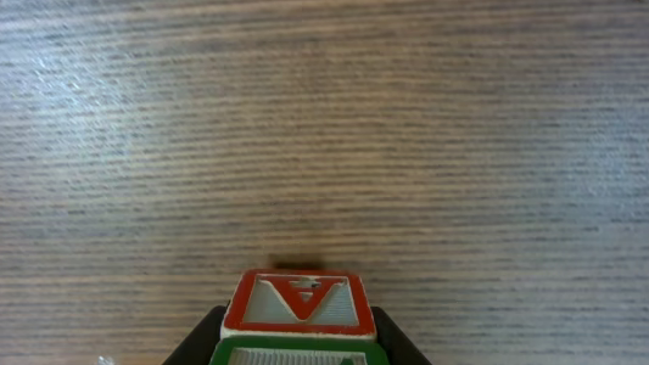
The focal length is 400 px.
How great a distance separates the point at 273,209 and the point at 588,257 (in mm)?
90

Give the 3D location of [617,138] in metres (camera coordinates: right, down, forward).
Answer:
(0.078, -0.012, 0.110)

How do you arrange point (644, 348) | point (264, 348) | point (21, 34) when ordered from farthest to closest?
point (644, 348) > point (21, 34) > point (264, 348)

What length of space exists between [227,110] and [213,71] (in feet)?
0.035

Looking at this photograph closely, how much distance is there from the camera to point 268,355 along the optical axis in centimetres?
7.0

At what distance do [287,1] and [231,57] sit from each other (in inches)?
0.79

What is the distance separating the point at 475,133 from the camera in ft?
0.354

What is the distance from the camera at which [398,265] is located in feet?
0.373

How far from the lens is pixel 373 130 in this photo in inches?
4.20

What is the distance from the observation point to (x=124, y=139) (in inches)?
4.11

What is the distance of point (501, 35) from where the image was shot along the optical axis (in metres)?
0.104

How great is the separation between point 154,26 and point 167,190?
4.4 cm

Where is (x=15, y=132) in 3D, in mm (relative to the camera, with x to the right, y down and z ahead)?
(-85, -14, 103)

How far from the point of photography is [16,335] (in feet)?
0.373

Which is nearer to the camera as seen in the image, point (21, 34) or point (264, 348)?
point (264, 348)

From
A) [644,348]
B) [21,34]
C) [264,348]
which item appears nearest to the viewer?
[264,348]

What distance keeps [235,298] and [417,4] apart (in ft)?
0.276

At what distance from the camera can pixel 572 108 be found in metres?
0.108

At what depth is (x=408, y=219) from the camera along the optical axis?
11.1cm

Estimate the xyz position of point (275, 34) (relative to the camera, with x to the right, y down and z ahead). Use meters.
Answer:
(-0.013, -0.038, 0.101)

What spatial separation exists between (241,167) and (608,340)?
118mm

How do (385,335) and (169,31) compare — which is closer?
(385,335)
